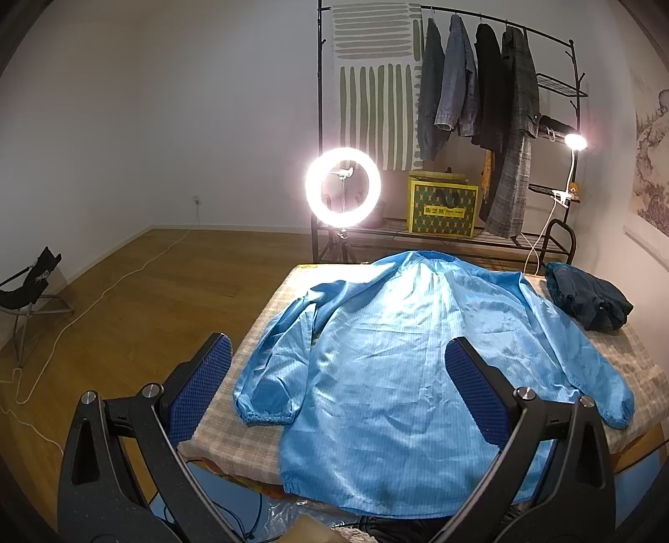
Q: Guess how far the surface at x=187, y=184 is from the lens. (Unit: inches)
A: 74.5 inches
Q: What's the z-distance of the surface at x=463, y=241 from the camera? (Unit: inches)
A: 46.3 inches
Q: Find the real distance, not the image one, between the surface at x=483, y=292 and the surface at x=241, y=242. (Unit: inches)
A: 64.1 inches
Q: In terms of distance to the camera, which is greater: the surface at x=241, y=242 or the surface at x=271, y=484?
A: The surface at x=241, y=242
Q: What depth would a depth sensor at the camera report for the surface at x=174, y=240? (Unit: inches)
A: 73.9 inches
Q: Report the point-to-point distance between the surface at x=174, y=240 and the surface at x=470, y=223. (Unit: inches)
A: 84.6 inches
